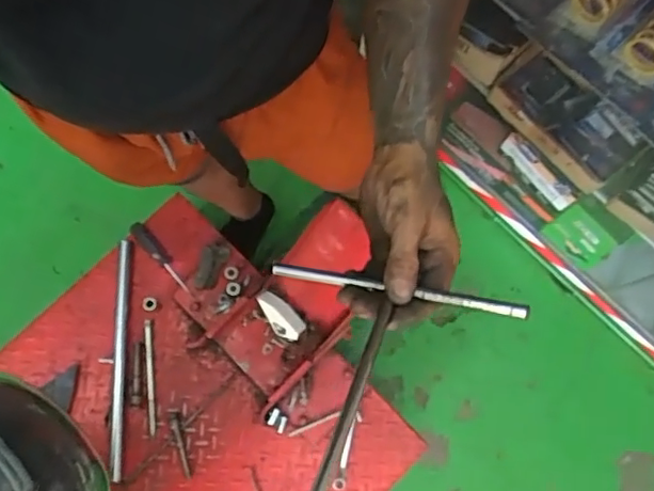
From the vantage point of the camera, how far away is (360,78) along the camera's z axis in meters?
0.70

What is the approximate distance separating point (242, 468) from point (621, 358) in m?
0.83

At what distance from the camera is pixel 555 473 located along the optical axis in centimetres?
132.5

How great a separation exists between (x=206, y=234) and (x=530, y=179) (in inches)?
25.28

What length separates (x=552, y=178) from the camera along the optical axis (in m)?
1.15

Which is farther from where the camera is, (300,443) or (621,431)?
(621,431)

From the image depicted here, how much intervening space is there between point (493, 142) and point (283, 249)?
49.9cm

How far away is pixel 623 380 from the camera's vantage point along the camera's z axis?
133.7 cm

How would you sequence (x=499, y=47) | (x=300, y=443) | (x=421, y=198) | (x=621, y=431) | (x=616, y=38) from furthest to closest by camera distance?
(x=621, y=431) → (x=300, y=443) → (x=499, y=47) → (x=616, y=38) → (x=421, y=198)

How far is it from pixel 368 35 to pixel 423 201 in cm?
15.1

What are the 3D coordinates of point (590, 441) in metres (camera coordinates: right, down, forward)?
(0.563, 0.418, 1.334)

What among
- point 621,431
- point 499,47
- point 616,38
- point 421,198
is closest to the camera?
point 421,198

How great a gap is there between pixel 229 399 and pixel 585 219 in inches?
29.06

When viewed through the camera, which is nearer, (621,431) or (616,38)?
(616,38)

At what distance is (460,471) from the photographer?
51.37 inches

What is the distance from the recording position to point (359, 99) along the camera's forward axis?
2.328 feet

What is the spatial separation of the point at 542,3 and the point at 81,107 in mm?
741

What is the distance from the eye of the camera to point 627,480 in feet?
4.32

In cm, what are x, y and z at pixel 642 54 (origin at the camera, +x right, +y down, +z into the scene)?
(43.4, -26.2, 85.8)

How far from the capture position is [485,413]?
52.57 inches

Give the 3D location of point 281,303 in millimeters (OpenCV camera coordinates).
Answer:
(-87, 110, 1183)

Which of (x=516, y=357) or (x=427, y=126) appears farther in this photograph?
(x=516, y=357)

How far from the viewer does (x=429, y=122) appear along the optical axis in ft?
1.60
